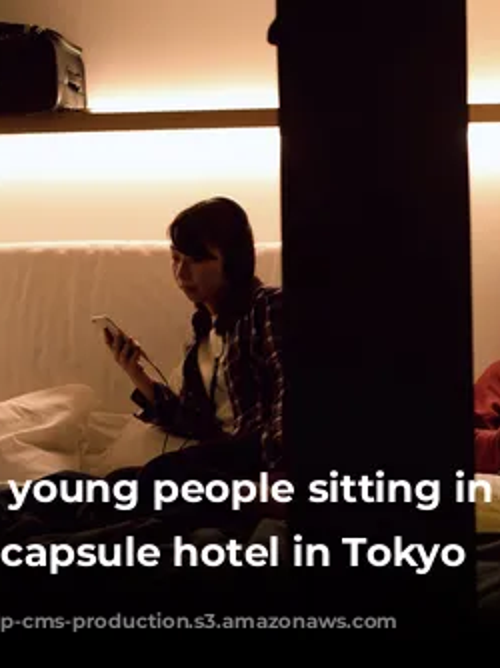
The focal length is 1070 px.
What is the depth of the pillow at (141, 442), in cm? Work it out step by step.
Opposite edges: (88, 472), (173, 436)
Real size ≈ 18.5 cm
Size in pixels = √((173 - 88)² + (472 - 436)²) = 92 px
Distance from the camera = focal length × real size / size in pixels = 1070 × 18.5 / 92 = 215.2 cm
